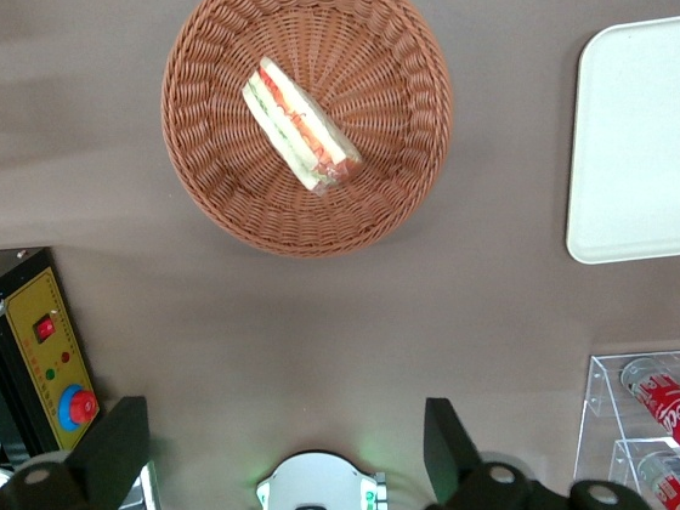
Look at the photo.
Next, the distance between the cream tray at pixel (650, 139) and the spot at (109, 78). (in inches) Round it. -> 24 inches
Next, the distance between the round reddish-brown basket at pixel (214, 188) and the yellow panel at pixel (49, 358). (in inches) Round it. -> 12 inches
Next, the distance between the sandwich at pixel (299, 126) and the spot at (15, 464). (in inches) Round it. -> 21 inches
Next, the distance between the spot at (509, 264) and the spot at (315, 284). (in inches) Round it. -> 10 inches
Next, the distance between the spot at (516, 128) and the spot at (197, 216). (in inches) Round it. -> 15 inches
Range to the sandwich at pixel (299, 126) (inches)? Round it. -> 17 inches
